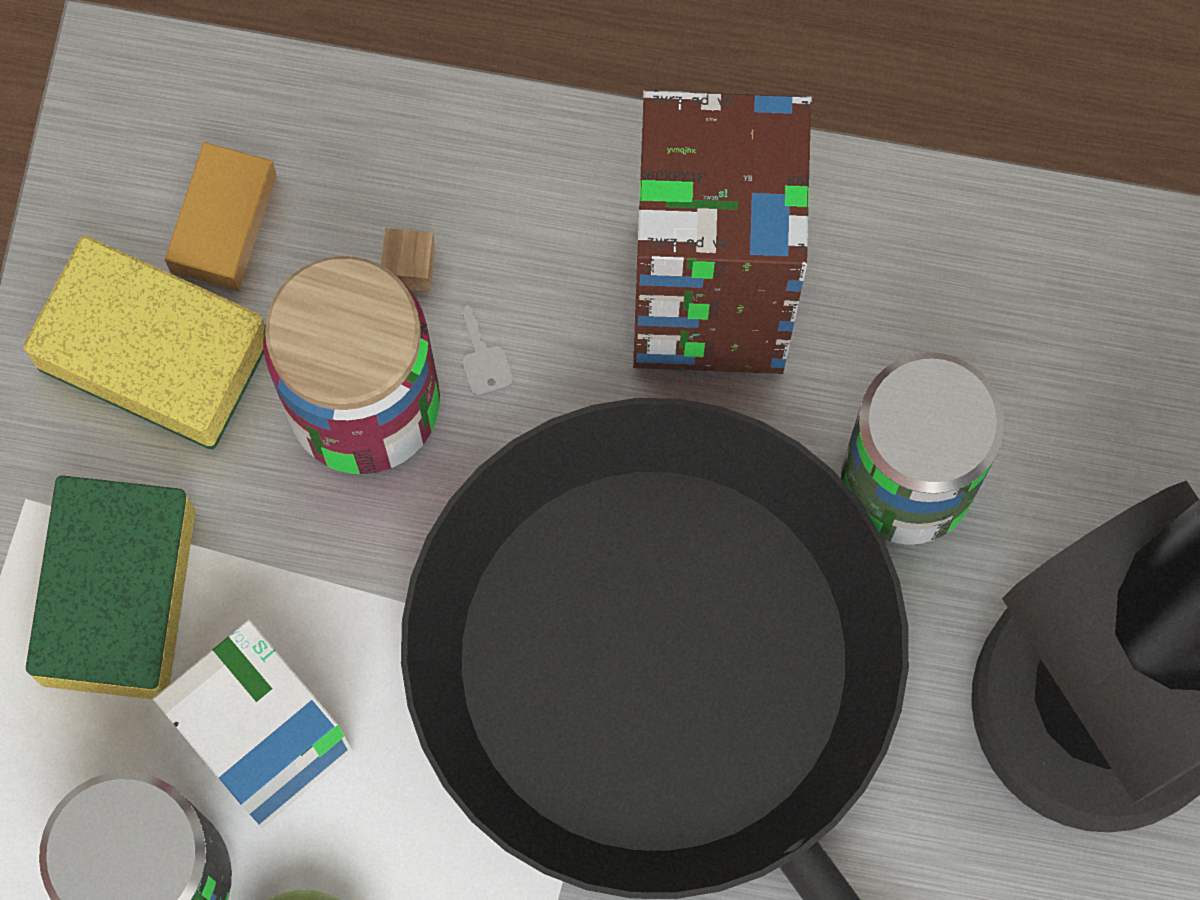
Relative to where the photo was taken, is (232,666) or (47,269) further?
(47,269)

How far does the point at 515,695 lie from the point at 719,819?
0.377ft

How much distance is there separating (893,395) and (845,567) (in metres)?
0.119

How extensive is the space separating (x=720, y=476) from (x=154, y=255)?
1.002 feet

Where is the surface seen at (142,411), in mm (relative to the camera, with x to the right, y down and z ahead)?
(-223, -19, 1520)

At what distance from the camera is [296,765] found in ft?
4.665

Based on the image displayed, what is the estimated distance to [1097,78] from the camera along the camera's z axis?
8.176ft

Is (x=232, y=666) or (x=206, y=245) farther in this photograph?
(x=206, y=245)

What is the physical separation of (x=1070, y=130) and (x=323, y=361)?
3.949ft

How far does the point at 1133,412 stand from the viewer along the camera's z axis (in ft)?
5.055

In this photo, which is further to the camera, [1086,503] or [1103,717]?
[1086,503]

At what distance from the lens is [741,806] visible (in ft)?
4.889

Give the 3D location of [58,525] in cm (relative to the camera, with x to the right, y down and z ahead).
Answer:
(-25.8, 3.6, 148.6)

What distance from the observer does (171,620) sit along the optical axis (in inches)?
58.65

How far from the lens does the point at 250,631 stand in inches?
55.96

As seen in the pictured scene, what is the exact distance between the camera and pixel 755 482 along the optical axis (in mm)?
1517

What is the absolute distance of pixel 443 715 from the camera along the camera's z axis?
1480mm
